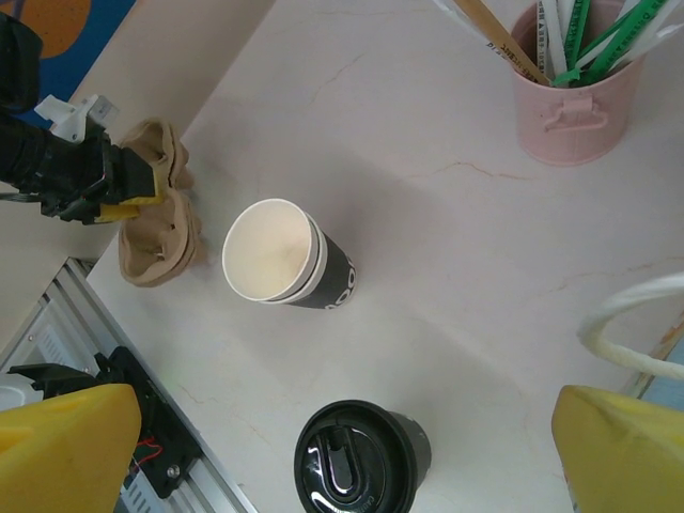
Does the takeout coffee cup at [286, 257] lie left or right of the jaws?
Pretty sure it's left.
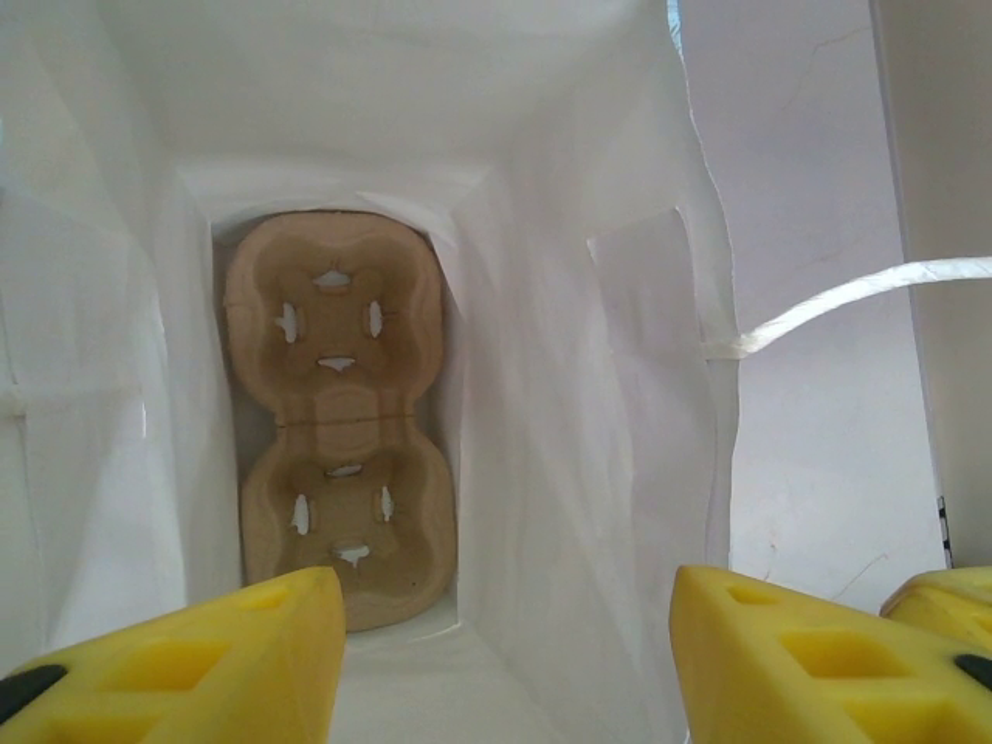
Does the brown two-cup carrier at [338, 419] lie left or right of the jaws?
Pretty sure it's left.
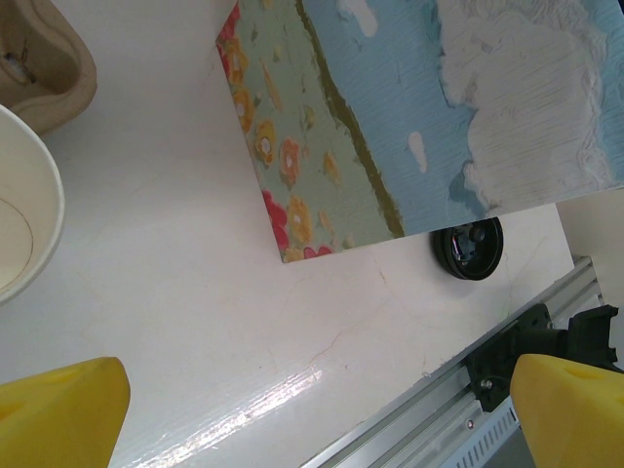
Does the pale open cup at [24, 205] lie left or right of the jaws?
Pretty sure it's left.
